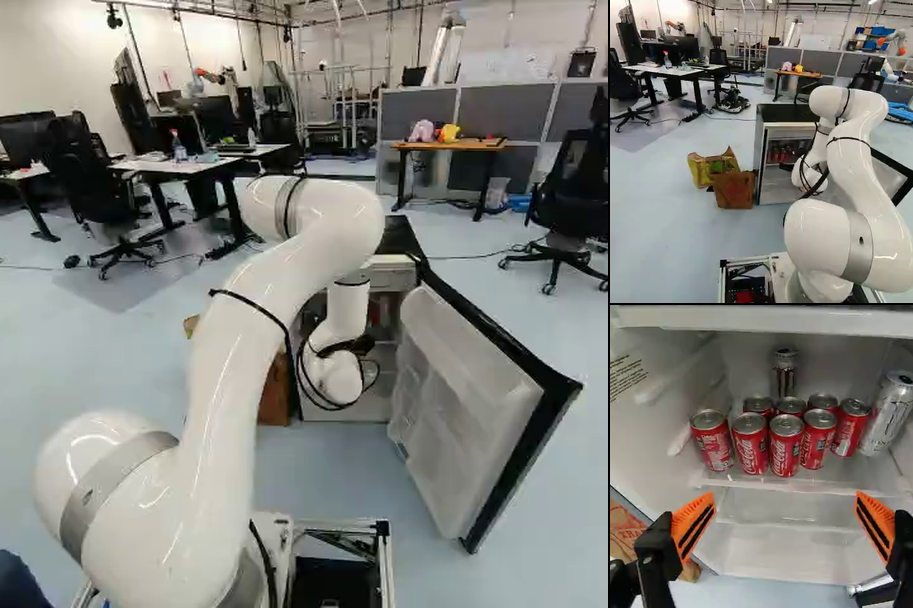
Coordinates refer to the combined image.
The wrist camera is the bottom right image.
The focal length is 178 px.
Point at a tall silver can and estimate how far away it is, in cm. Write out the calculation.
Location: (893, 413)
Endpoints: (876, 454), (908, 371)
Apparent span = √((908 - 876)² + (454 - 371)²) = 89 px
Physical span ≈ 15.3 cm
Depth = focal length · physical span / apparent span = 178 · 15.3 / 89 = 30.6 cm
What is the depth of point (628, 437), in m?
0.19
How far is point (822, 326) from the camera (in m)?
0.15
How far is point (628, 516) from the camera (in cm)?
44.7
